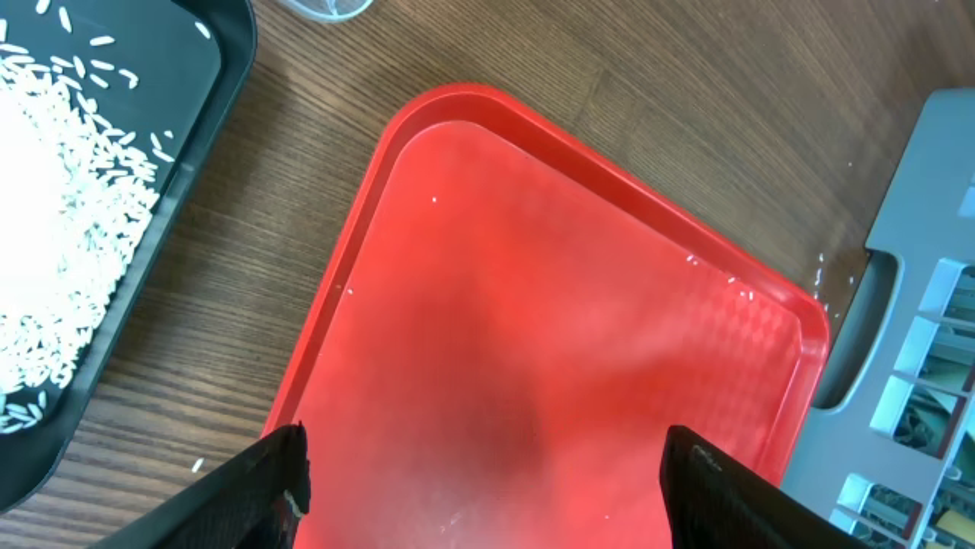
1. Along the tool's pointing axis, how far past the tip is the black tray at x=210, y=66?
around 126 mm
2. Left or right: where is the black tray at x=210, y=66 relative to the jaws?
left
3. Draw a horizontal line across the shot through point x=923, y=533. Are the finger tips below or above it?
above
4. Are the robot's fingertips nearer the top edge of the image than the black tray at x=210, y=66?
no
